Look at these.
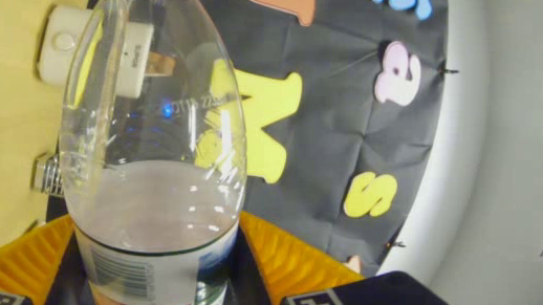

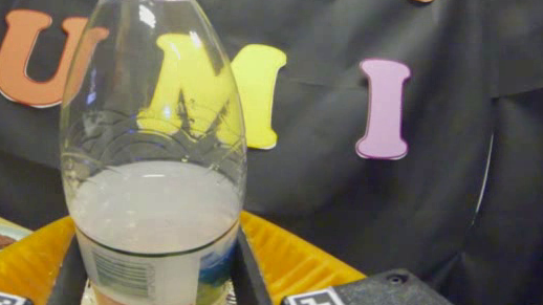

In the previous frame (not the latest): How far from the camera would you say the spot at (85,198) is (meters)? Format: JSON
{"answer_m": 0.092}
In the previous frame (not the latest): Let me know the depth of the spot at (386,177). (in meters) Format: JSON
{"answer_m": 1.323}
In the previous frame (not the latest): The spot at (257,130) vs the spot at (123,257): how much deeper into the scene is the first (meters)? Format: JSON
{"answer_m": 0.858}
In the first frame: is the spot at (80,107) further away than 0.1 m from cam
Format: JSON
{"answer": false}
